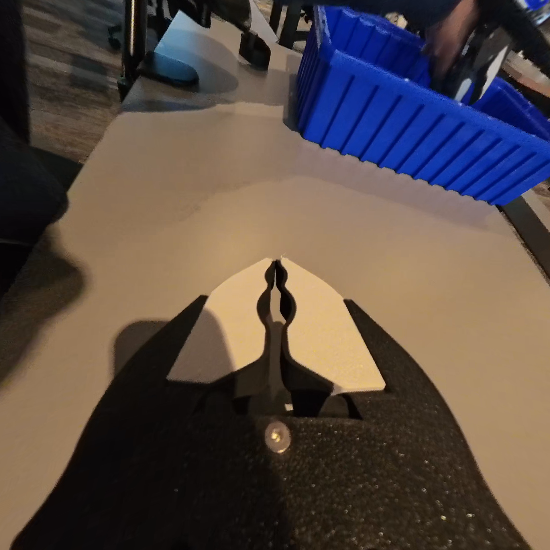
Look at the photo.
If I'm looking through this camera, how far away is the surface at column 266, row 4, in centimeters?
297.0 cm

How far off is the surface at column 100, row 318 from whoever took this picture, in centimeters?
14.9 cm

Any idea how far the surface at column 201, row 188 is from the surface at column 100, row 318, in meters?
0.145 m

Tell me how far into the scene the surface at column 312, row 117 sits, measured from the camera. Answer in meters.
0.302 m

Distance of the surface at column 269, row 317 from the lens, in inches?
7.2 in

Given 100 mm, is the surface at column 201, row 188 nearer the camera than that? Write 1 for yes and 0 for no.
0

